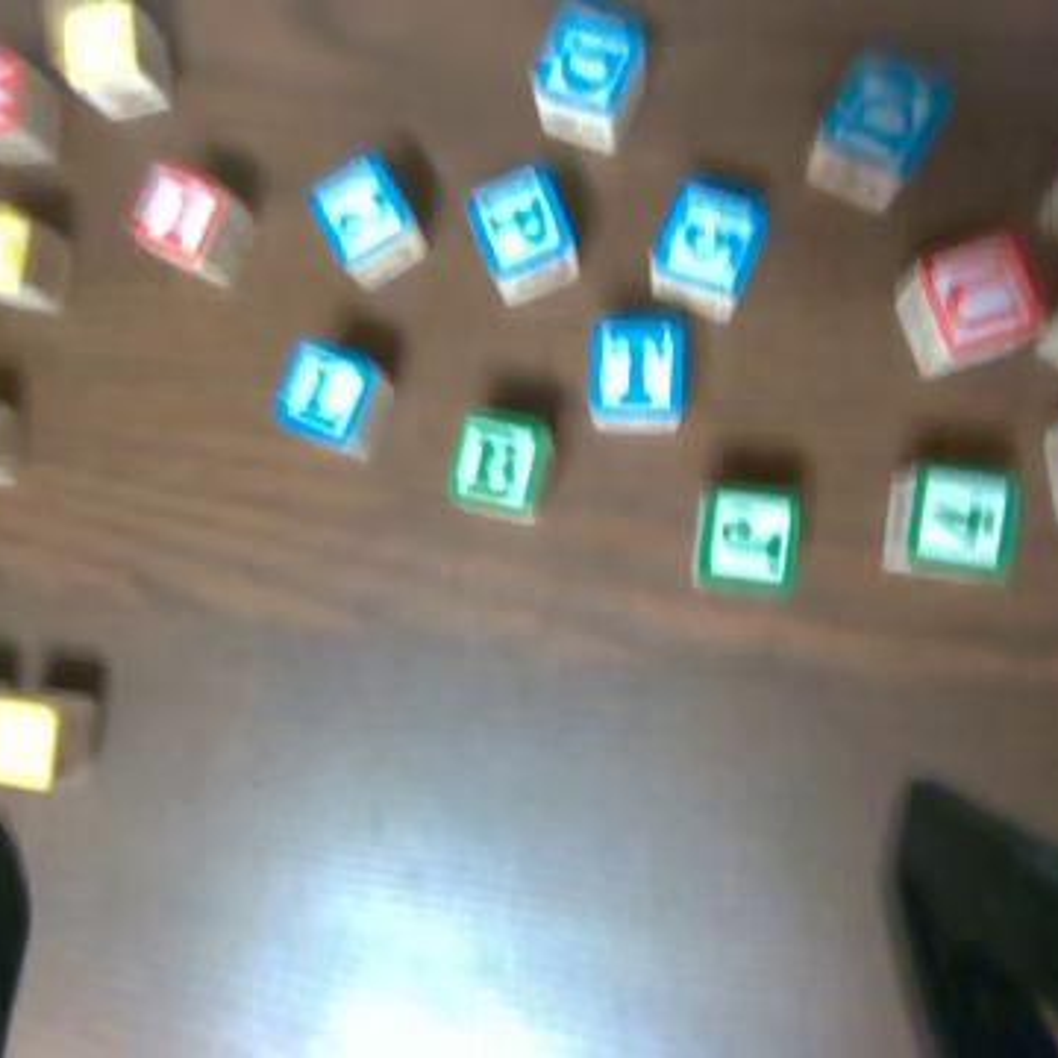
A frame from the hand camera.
> Looking at the green cube seen at x=504, y=454, how wide is it? Reply in plain English.
The true width of the green cube seen at x=504, y=454 is 31 mm.
> More than 20 mm wide: is that true of the green-edged block seen at x=750, y=515?
yes
> The green cube seen at x=504, y=454 is how far from the green-edged block seen at x=750, y=515? Reply in plain English.
The segment joining the green-edged block seen at x=750, y=515 and the green cube seen at x=504, y=454 has a length of 83 mm.
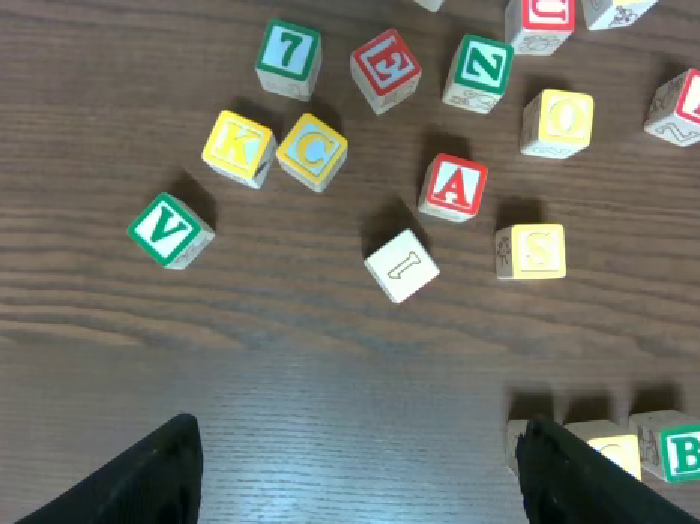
> Looking at the pale block seen at x=401, y=268, how wide is it? Reply in plain English.
The true width of the pale block seen at x=401, y=268 is 30 mm.
> The green cube seen at x=290, y=51 is how far from the pale block seen at x=401, y=268? Reply in plain English.
The segment joining the pale block seen at x=401, y=268 and the green cube seen at x=290, y=51 has a length of 133 mm.
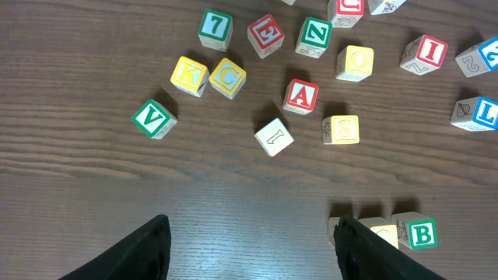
> Looking at the cube seen at x=426, y=50, how wide is it? Reply in plain English.
The true width of the cube seen at x=426, y=50 is 42 mm.
> The cube seen at x=426, y=50 is how far from the pale block seen at x=274, y=137? Reply in plain English.
The segment joining the pale block seen at x=274, y=137 and the cube seen at x=426, y=50 has a length of 193 mm.
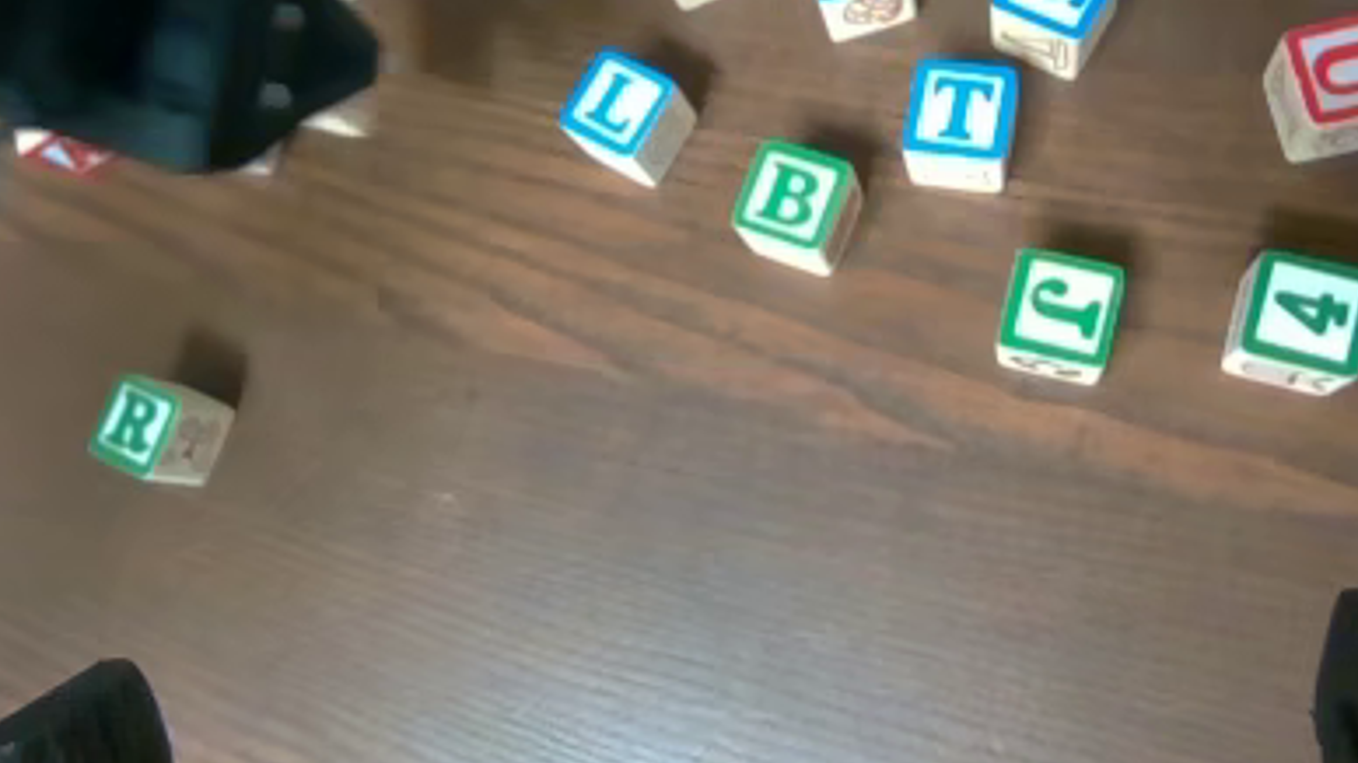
> The green cube seen at x=1300, y=327 is how far from the green-edged block seen at x=796, y=211? Reply in plain English.
The segment joining the green-edged block seen at x=796, y=211 and the green cube seen at x=1300, y=327 has a length of 142 mm.
